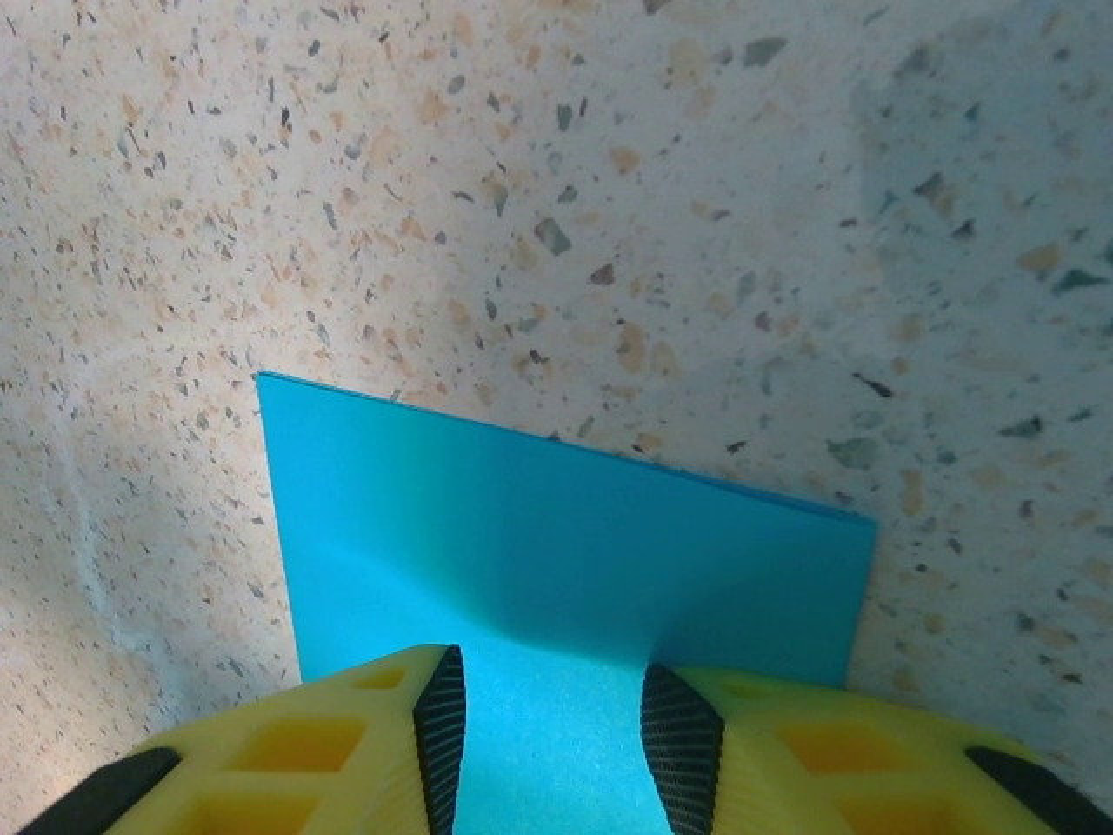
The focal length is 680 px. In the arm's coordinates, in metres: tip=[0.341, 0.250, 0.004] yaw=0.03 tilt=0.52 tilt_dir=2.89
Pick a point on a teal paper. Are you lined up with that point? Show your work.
Teal paper: pixel (578, 566)
Going straight down, the gripper lands at: (579, 664)
Error right in the picture: about -0.001 m
Error up in the picture: about 0.015 m
Picture right, in the arm's axes = (cos(yaw), sin(yaw)) = (cos(0.03), sin(0.03)) = (1.000, 0.030)
Picture up, in the arm's axes = (-sin(yaw), cos(yaw)) = (-0.030, 1.000)
Move = error right * picture right + error up * picture up = -0.001 * (1.000, 0.030) + 0.015 * (-0.030, 1.000) = (-0.001, 0.015) m
Target = tip + move = (0.341, 0.250) + (-0.001, 0.015) = (0.340, 0.265) m
Distance to move = sqrt((-0.001)^2 + 0.015^2) = 0.015 m
Lined up (within 0.02 m)? 0.015 < 0.02, so yes
